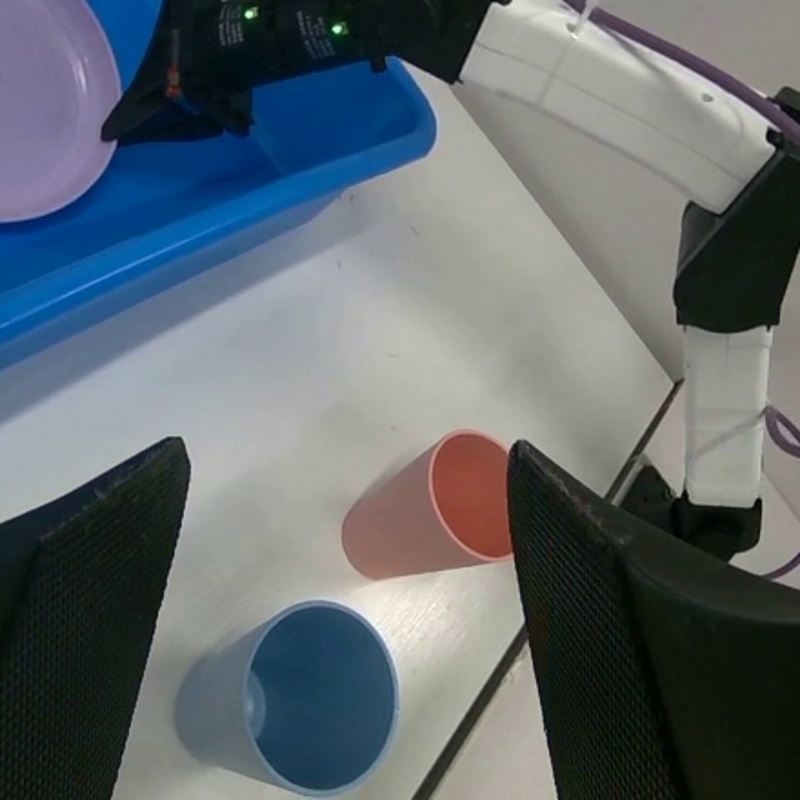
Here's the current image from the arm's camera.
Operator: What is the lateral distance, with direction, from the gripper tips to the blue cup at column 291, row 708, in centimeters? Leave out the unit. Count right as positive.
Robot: -4.2
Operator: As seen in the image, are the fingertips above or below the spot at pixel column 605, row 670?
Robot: above
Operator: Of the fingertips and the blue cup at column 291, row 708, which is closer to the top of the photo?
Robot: the fingertips
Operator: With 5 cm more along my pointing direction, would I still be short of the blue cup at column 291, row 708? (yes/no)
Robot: no
